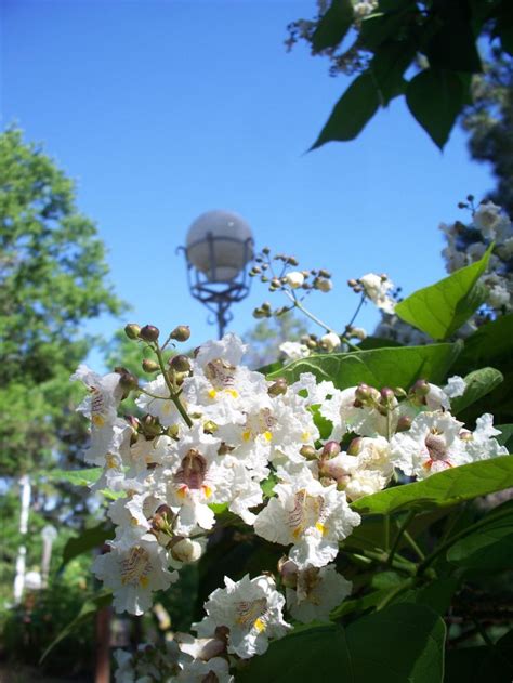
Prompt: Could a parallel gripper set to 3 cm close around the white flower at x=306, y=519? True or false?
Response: False.

